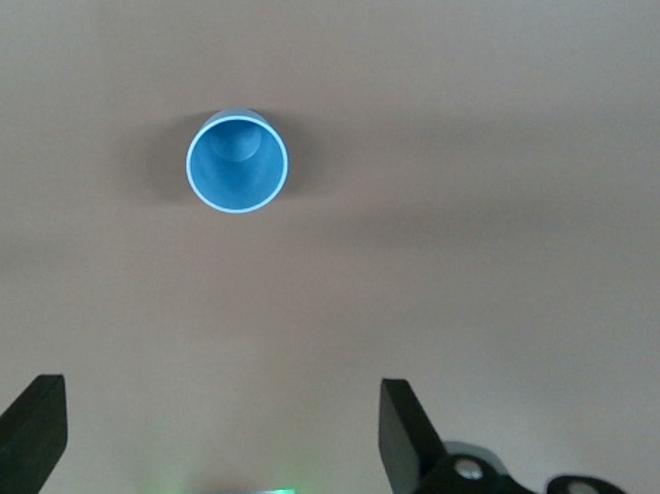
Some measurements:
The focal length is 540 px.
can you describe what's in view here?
a single blue cup sits on a plain greyish-beige surface, seen from above with soft shadows on both sides of it. two dark gripper fingers poke in from the bottom left and bottom right. there's also a faint greenish glow at the bottom edge between them.
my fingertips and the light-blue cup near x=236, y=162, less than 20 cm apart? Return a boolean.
False
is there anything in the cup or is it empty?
it looks empty
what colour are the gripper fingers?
black or very dark grey
